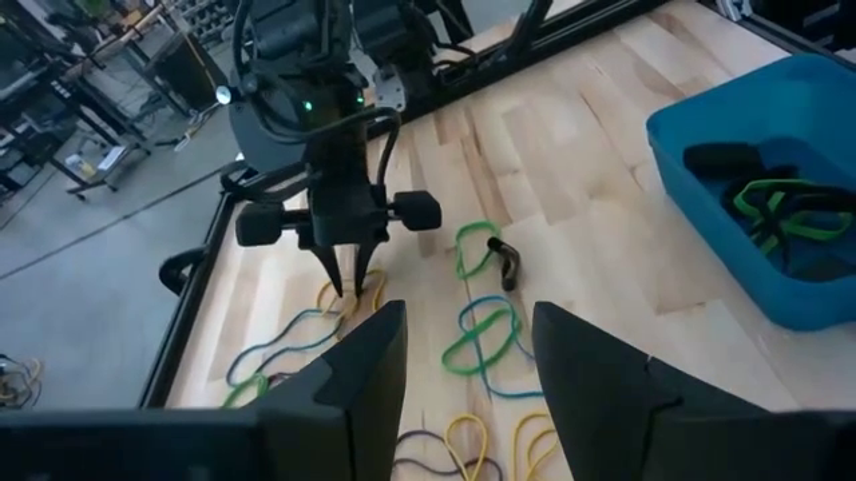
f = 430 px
* **the blue bin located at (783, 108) forward distance from tips along the gripper's pointing direction:** 269mm
* **up/down move to align with the blue bin (tool frame):** 40mm up
* **lateral move to align with the blue bin:** 274mm to the right
